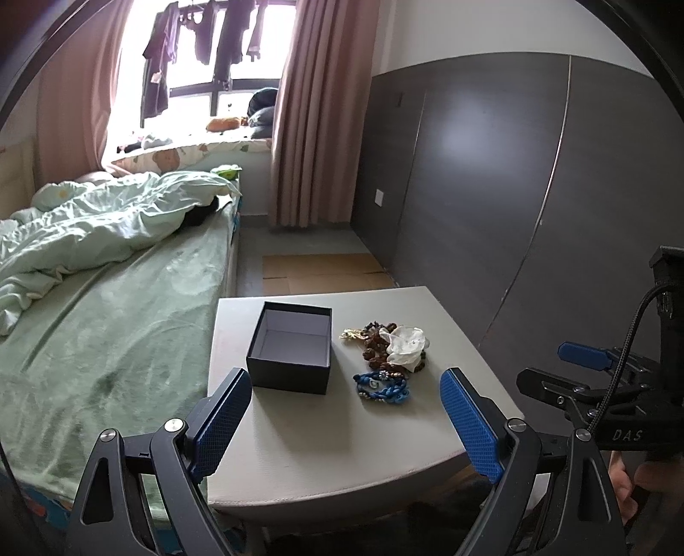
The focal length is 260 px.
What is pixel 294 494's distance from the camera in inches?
8.32

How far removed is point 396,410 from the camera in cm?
31.8

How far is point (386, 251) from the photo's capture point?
4.726 ft

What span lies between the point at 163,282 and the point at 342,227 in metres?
1.585

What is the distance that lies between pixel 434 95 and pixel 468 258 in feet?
2.409

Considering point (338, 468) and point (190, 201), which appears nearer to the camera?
point (338, 468)

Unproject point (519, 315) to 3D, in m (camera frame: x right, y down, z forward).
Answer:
(0.516, 0.055, 0.651)

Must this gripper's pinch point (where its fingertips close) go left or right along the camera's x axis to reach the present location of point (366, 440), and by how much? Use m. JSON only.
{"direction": "right", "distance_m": 0.027}

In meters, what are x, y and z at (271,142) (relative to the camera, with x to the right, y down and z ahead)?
(-0.468, -0.998, 1.439)

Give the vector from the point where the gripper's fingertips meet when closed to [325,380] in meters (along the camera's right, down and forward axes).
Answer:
(-0.021, 0.065, 0.177)

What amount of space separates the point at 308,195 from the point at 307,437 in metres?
1.569

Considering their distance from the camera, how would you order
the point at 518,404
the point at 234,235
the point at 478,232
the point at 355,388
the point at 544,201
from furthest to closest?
the point at 234,235
the point at 478,232
the point at 518,404
the point at 544,201
the point at 355,388

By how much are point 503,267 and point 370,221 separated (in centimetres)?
103.0

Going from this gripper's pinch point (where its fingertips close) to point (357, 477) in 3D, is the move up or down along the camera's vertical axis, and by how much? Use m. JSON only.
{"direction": "down", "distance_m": 0.159}

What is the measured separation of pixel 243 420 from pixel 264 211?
5.524ft

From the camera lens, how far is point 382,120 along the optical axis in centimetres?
128.0

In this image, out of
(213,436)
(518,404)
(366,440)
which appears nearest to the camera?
(213,436)

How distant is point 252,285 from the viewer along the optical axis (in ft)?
4.009

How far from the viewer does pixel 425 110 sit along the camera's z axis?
0.919 m

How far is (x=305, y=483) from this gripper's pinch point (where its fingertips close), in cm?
19.0

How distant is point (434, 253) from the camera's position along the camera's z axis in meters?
1.032

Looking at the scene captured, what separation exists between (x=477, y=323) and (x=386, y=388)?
634mm

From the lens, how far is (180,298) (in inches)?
17.07

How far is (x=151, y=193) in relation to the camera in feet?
2.464

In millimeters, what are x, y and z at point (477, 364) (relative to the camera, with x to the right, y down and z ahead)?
(223, 112, 390)

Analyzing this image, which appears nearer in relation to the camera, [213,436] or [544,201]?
[213,436]

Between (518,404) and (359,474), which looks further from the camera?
(518,404)
